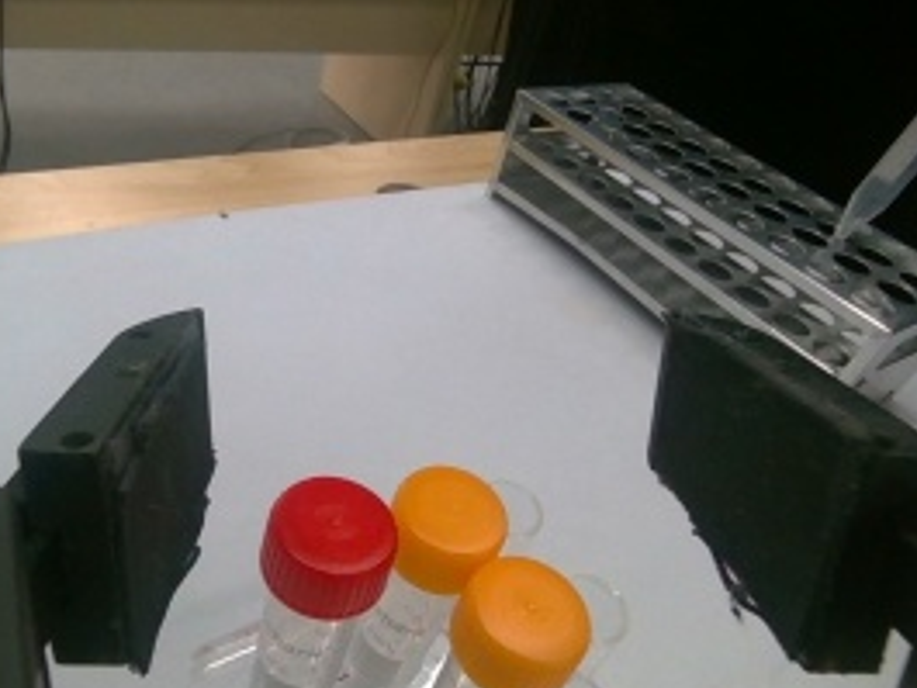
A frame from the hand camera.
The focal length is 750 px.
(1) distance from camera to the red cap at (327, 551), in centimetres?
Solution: 11.4 centimetres
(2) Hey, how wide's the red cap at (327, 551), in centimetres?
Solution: 1.9 centimetres
